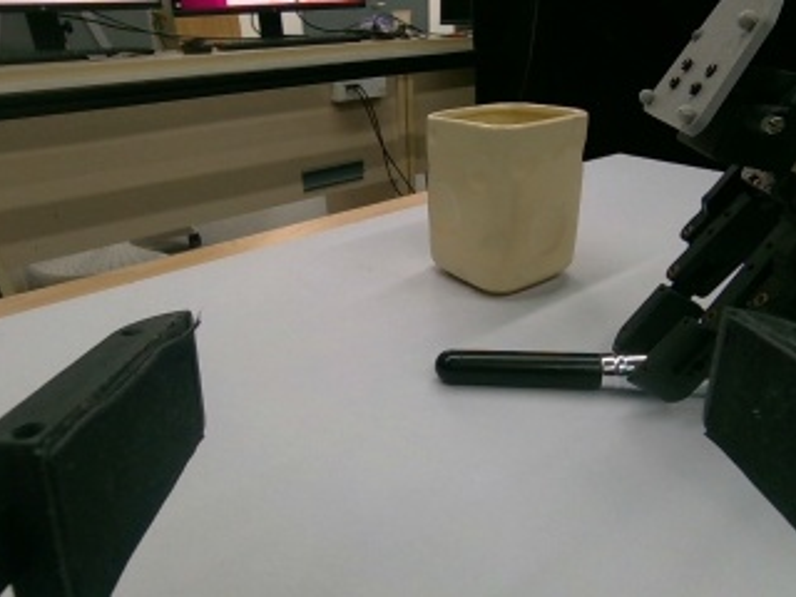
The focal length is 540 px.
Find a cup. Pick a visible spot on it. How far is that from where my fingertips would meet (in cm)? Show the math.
Where the fingertips would meet: at (440, 334), depth ≈ 11.4 cm
Cup: at (503, 148), depth ≈ 30.6 cm
Forward = object depth - fingertip depth = 30.6 - 11.4 = 19.2 cm
Right of the fingertips ≈ 5.2 cm
Down from the fingertips ≈ -9.3 cm
Straight-line distance = sqrt(forward^2 + right^2 + down^2) = sqrt(19.2^2 + 5.2^2 + (-9.3)^2) = 22.0 cm
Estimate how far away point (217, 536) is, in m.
0.196
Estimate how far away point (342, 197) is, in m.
1.719
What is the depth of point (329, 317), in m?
0.344
